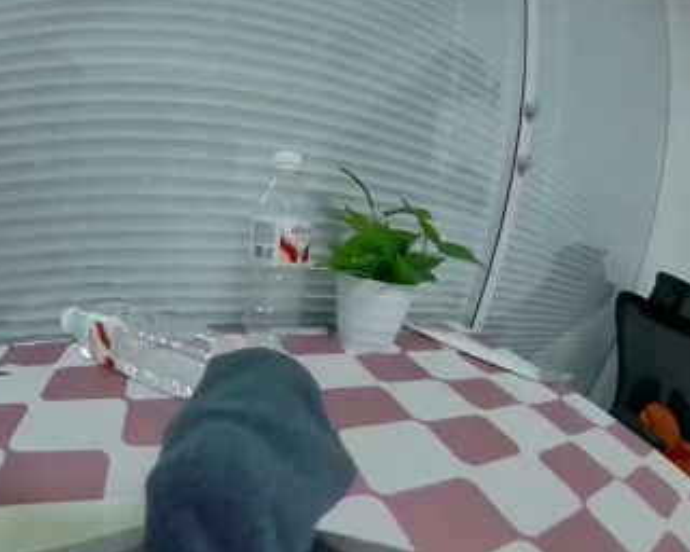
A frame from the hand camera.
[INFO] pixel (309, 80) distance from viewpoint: 44.2cm
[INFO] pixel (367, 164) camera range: 51.8cm
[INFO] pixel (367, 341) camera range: 43.3cm
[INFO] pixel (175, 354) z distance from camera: 27.7cm
